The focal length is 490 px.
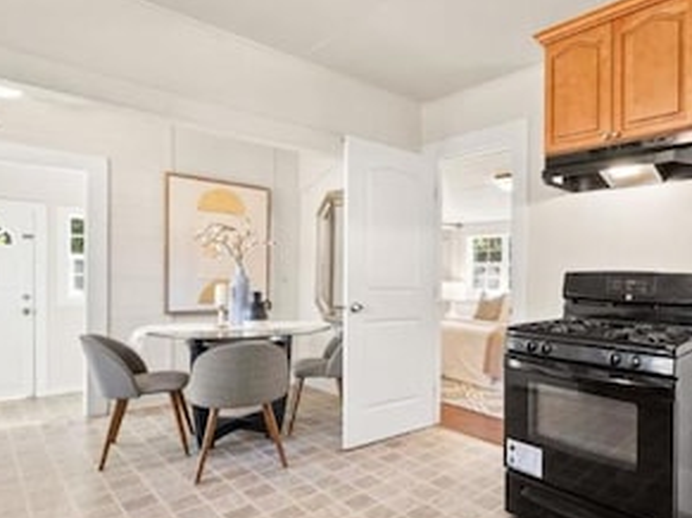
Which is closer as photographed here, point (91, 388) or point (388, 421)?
point (388, 421)

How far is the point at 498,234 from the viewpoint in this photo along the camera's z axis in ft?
24.6

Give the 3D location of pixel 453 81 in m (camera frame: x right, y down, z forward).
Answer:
(0.81, -1.23, 3.28)

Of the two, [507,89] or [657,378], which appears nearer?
[657,378]

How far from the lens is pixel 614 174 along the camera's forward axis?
2.19 meters

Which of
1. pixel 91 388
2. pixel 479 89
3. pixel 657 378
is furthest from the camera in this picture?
pixel 91 388

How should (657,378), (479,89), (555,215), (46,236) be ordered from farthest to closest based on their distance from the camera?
1. (46,236)
2. (479,89)
3. (555,215)
4. (657,378)

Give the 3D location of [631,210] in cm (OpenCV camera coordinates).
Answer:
(154, -26, 227)

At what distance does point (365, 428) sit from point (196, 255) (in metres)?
2.47

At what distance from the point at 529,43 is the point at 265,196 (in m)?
3.28

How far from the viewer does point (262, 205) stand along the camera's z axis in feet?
17.4

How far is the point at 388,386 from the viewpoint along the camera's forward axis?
3.33 metres

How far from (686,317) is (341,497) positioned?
6.38 feet

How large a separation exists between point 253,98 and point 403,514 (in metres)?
2.43

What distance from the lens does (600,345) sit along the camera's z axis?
1.75 meters

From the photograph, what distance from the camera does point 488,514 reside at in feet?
7.30

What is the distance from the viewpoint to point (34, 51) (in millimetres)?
2563

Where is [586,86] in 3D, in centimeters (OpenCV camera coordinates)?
(121, -85, 216)

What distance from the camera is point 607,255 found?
238 centimetres

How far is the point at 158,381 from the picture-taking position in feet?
11.6

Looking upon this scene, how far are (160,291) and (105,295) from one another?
403 mm

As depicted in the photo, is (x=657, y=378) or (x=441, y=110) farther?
(x=441, y=110)

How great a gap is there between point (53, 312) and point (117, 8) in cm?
342
